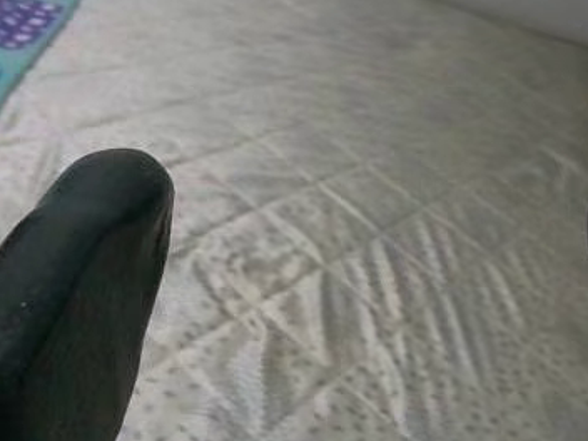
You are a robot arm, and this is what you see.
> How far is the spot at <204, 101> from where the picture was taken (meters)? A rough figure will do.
about 0.87 meters
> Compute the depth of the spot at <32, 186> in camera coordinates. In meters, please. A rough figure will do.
about 0.67 meters
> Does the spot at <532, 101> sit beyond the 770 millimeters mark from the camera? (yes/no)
yes
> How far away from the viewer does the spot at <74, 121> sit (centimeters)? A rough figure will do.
about 76 centimeters
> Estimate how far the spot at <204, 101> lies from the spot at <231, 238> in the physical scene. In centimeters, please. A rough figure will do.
about 25 centimeters
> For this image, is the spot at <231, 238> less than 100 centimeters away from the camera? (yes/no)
yes
